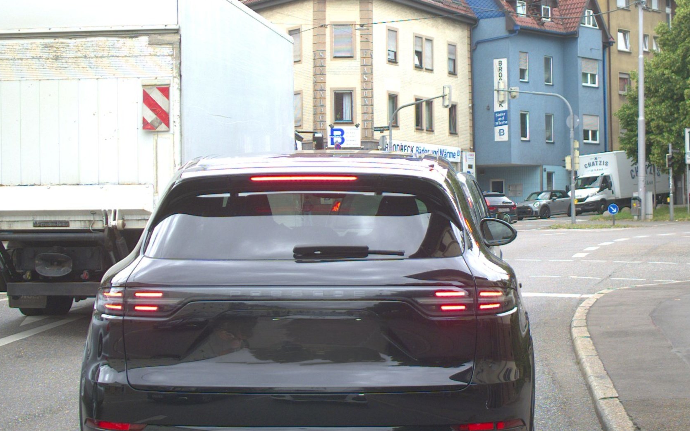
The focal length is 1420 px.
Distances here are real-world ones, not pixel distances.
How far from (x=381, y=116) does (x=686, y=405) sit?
60.5 metres

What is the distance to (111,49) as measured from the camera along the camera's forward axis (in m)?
13.2

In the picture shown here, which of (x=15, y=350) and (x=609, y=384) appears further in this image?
(x=15, y=350)

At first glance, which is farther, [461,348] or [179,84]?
[179,84]

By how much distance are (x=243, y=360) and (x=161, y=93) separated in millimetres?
7677

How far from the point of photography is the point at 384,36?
6930cm

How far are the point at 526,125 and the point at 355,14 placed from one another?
1396 cm

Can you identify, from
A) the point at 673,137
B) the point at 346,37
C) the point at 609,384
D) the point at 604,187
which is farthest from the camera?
the point at 604,187

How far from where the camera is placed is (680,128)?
64171 millimetres

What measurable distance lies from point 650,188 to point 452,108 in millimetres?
11901

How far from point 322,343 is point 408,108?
6631 centimetres

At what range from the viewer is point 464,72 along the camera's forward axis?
253 ft

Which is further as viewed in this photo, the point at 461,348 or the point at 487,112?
the point at 487,112

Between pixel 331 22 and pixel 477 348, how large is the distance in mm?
64184

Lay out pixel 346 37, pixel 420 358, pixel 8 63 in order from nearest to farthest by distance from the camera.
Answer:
1. pixel 420 358
2. pixel 8 63
3. pixel 346 37

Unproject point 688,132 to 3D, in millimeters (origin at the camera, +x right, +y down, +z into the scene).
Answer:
(15540, -3705, 64084)

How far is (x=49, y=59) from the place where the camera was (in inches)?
523

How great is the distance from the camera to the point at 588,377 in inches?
428

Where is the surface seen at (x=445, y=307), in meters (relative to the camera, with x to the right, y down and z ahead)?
(0.40, 0.36, 5.60)

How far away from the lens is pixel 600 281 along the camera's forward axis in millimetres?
21078

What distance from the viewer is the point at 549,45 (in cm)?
7964

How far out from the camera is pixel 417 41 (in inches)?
2840

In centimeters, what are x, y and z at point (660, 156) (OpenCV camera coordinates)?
(1504, -278, 6756)
